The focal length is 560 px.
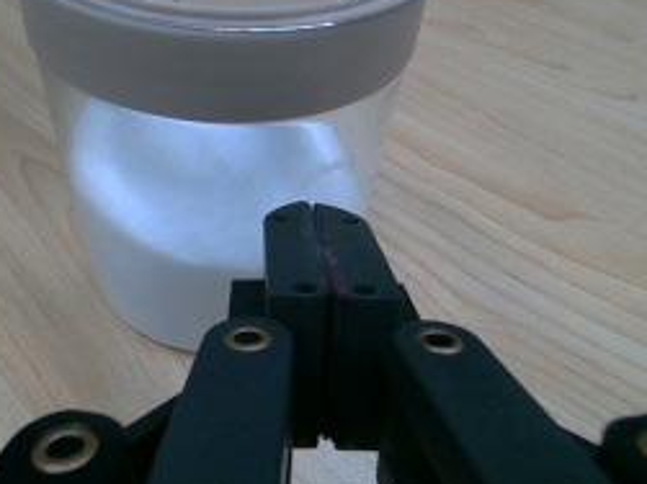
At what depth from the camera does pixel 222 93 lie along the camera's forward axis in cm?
8.6

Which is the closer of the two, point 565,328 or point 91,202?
point 91,202

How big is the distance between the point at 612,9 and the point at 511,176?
0.184 metres

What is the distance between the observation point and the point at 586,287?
0.598 ft

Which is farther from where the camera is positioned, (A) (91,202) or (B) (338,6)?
(A) (91,202)

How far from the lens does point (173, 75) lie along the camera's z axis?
8.3 centimetres

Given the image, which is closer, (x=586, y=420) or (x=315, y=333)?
(x=315, y=333)

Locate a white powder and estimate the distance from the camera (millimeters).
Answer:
[197,232], 117 millimeters

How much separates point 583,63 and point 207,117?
25.1 cm

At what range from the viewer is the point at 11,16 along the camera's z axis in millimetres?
250

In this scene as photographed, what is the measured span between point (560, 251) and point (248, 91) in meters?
0.140

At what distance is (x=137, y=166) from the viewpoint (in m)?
0.111

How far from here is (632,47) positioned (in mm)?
301

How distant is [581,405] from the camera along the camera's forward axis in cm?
15.3

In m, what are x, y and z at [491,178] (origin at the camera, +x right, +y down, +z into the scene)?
(0.061, -0.023, 0.212)

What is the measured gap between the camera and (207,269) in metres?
0.121

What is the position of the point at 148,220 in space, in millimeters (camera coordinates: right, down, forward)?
(-37, -5, 116)

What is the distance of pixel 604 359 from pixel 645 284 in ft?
0.122
